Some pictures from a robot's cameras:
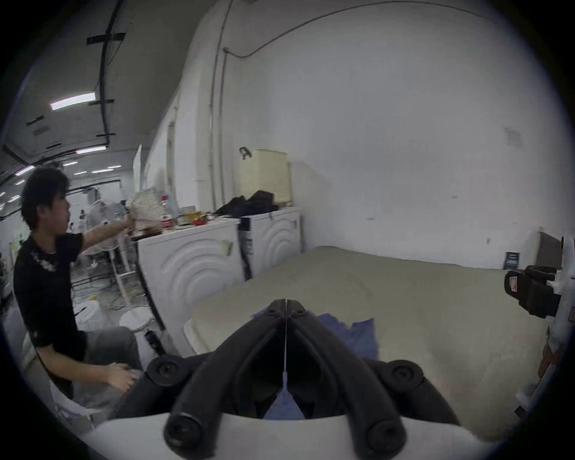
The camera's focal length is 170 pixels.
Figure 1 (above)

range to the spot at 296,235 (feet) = 4.7
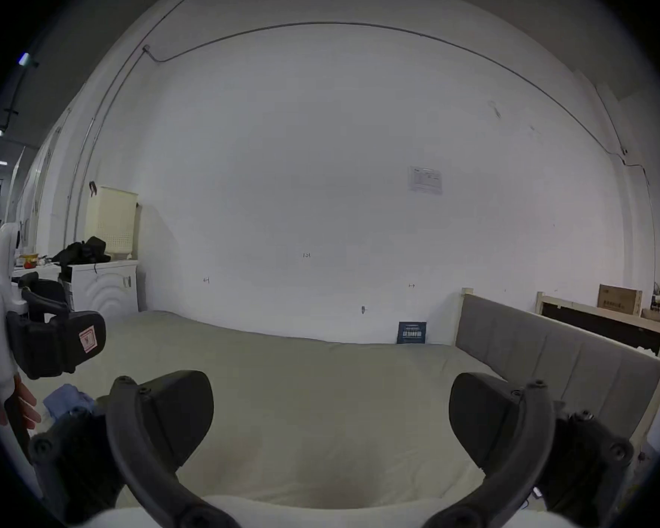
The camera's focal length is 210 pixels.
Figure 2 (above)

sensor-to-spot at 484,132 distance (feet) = 3.6
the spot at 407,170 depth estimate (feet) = 3.7
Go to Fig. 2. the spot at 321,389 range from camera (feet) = 2.1
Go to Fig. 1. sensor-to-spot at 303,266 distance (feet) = 3.4
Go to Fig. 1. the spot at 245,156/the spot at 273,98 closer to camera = spot at 245,156
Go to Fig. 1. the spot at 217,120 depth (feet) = 5.1
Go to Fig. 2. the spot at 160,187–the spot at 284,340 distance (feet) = 4.6
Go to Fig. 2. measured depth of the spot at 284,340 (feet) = 3.4
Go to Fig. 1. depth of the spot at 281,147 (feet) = 5.1
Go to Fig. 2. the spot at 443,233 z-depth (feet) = 3.7
